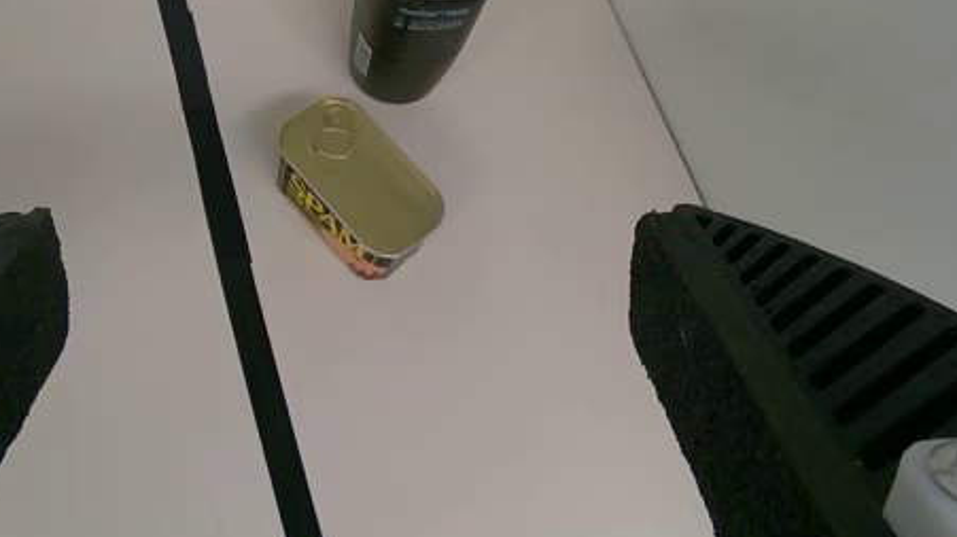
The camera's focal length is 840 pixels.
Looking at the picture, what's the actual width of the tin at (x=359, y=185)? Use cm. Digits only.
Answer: 7
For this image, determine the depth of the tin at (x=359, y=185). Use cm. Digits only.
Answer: 46
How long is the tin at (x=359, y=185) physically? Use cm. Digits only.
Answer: 10
